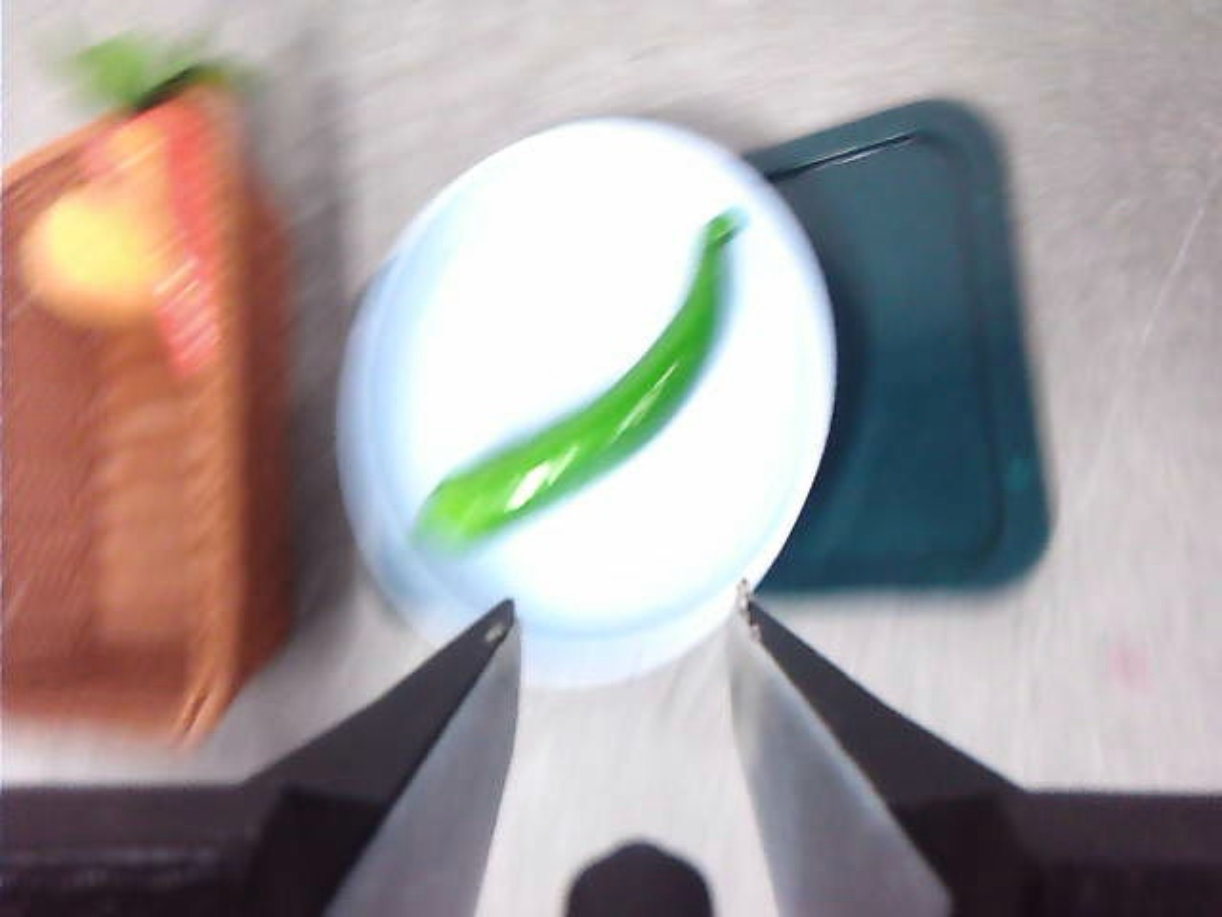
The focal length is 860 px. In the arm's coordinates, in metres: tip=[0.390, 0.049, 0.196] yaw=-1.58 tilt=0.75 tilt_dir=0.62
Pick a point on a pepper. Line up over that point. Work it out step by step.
Pepper: at (562, 457)
Where the gripper would land: (889, 654)
Offset right in the picture ≈ -0.101 m
Offset up in the picture ≈ 0.065 m
Picture right, in the arm's axes = (cos(yaw), sin(yaw)) = (cos(-1.58), sin(-1.58)) = (-0.009, -1.000)
Picture up, in the arm's axes = (-sin(yaw), cos(yaw)) = (1.000, -0.009)
Move = offset right * picture right + offset up * picture up = -0.101 * (-0.009, -1.000) + 0.065 * (1.000, -0.009) = (0.066, 0.100) m
Target = tip + move = (0.390, 0.049) + (0.066, 0.100) = (0.456, 0.149) m
Length of the move = sqrt(0.066^2 + 0.100^2) = 0.120 m
Lined up already (within 0.02 m)? 0.120 >= 0.02, so no
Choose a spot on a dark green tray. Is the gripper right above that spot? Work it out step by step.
Dark green tray: at (927, 495)
Where the gripper would land: (889, 654)
Offset right in the picture ≈ 0.016 m
Offset up in the picture ≈ 0.049 m
Picture right, in the arm's axes = (cos(yaw), sin(yaw)) = (cos(-1.58), sin(-1.58)) = (-0.009, -1.000)
Picture up, in the arm's axes = (-sin(yaw), cos(yaw)) = (1.000, -0.009)
Move = offset right * picture right + offset up * picture up = 0.016 * (-0.009, -1.000) + 0.049 * (1.000, -0.009) = (0.049, -0.016) m
Target = tip + move = (0.390, 0.049) + (0.049, -0.016) = (0.439, 0.033) m
Length of the move = sqrt(0.049^2 + (-0.016)^2) = 0.052 m
Lined up (within 0.02 m)? 0.052 >= 0.02, so no
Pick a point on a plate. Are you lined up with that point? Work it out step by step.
Plate: at (541, 272)
Where the gripper would land: (889, 654)
Offset right in the picture ≈ -0.122 m
Offset up in the picture ≈ 0.145 m
Picture right, in the arm's axes = (cos(yaw), sin(yaw)) = (cos(-1.58), sin(-1.58)) = (-0.009, -1.000)
Picture up, in the arm's axes = (-sin(yaw), cos(yaw)) = (1.000, -0.009)
Move = offset right * picture right + offset up * picture up = -0.122 * (-0.009, -1.000) + 0.145 * (1.000, -0.009) = (0.146, 0.121) m
Target = tip + move = (0.390, 0.049) + (0.146, 0.121) = (0.536, 0.170) m
Length of the move = sqrt(0.146^2 + 0.121^2) = 0.190 m
Lined up (within 0.02 m)? 0.190 >= 0.02, so no
